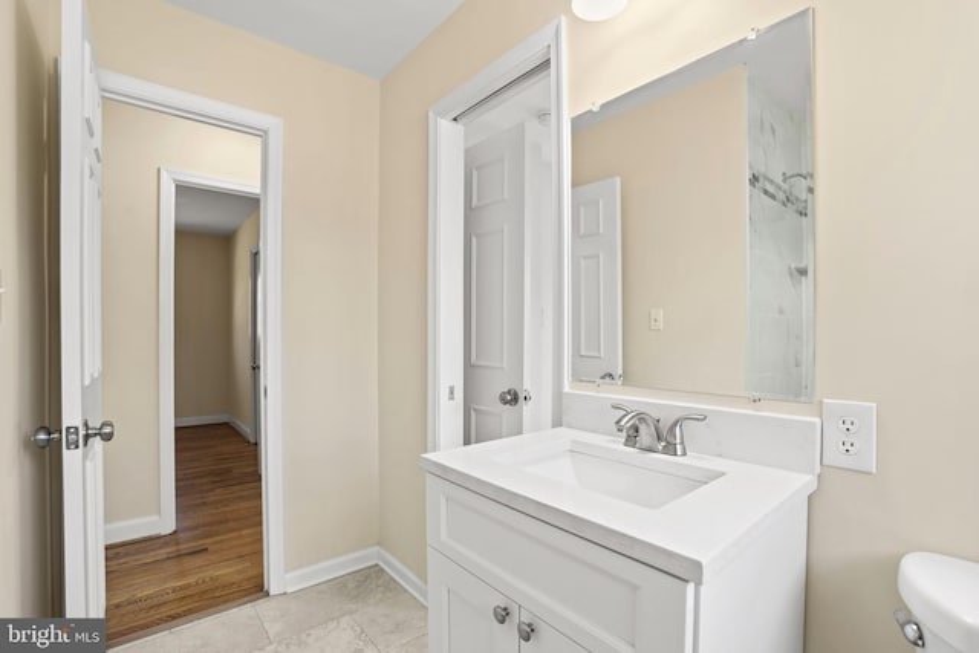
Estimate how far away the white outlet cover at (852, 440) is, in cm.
92.2
